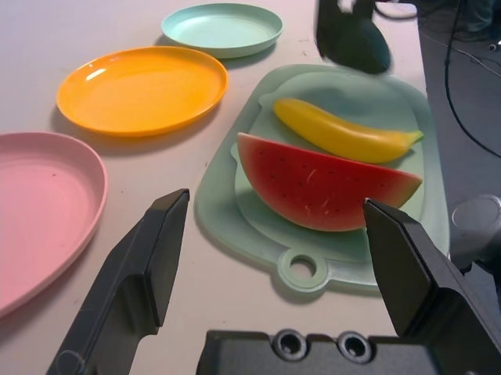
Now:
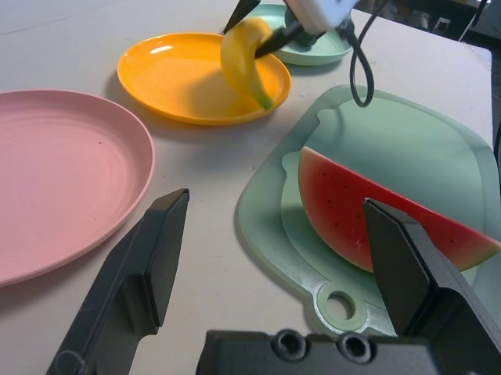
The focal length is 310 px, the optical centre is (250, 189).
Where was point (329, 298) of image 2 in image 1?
[292, 264]
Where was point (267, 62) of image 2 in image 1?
[202, 62]
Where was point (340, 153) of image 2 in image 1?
[285, 131]
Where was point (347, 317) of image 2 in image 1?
[311, 275]
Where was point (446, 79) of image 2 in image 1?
hidden
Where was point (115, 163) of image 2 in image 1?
[72, 190]
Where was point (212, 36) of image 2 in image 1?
[142, 49]
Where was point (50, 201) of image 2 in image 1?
[15, 240]
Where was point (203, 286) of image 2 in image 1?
[175, 281]
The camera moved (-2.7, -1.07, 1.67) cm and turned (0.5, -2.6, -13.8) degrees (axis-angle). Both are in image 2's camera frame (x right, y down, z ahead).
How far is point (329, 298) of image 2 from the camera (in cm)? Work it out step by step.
Same point in image 1: (292, 264)
Lens distortion: small
Without the rotation = (292, 264) rotated by (-0.5, 2.6, 13.8) degrees = (287, 277)
Parallax in x = 287 − 329 = -42 px
Pixels from centre = 287 − 250 = 37 px
Depth = (focal length × move right − pixels from centre × move ahead) / parallax = (310 × (-2.7) − 37 × 1.67) / (-42) = (-837 − 61.79) / (-42) = -898.79 / (-42) = 21.4 cm
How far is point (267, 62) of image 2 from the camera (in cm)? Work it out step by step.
Same point in image 1: (202, 62)
Lens distortion: small
Without the rotation = (202, 62) rotated by (-0.5, 2.6, 13.8) degrees = (247, 60)
Parallax in x = 247 − 267 = -20 px
Pixels from centre = 247 − 250 = -3 px
Depth = (focal length × move right − pixels from centre × move ahead) / parallax = (310 × (-2.7) − (-3) × 1.67) / (-20) = (-837 − (-5.01)) / (-20) = -831.99 / (-20) = 41.6 cm
